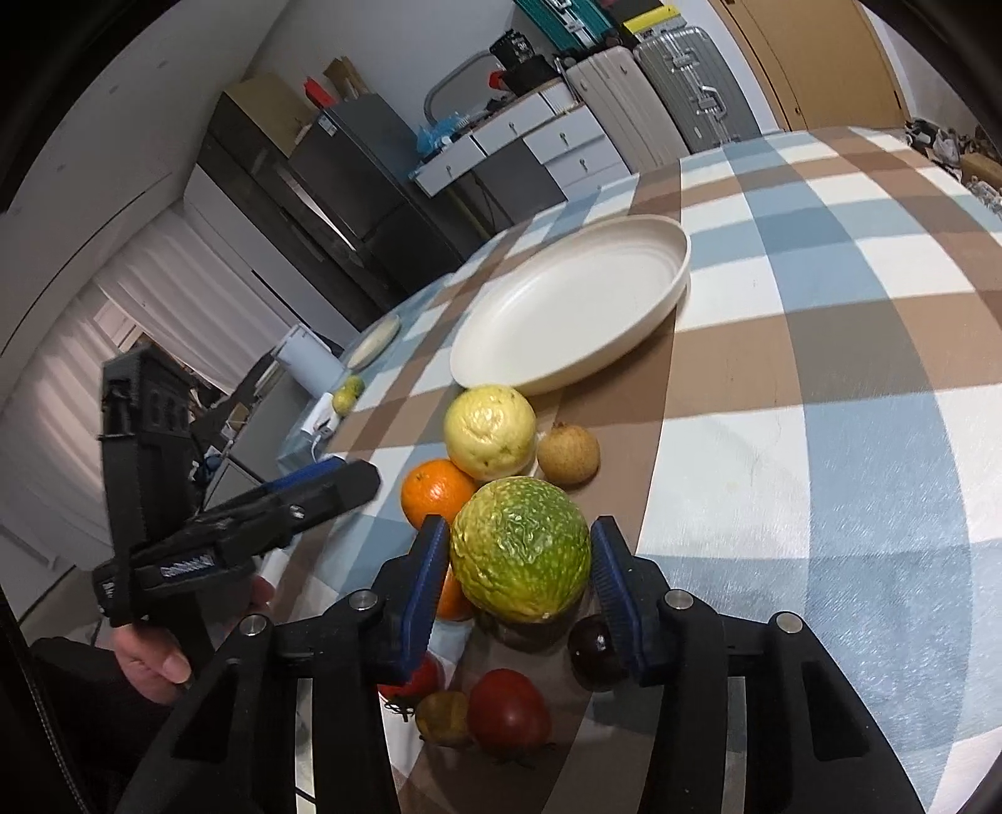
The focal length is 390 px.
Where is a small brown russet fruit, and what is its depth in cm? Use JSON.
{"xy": [567, 454], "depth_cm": 16.3}
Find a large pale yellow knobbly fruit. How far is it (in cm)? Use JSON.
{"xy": [490, 431], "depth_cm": 17.7}
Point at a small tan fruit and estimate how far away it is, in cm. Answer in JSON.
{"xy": [446, 719], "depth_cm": 11.1}
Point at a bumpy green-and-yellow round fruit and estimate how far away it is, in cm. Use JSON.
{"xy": [520, 558], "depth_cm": 10.2}
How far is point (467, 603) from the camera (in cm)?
14.8
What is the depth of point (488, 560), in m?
0.10
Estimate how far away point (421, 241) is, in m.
2.04
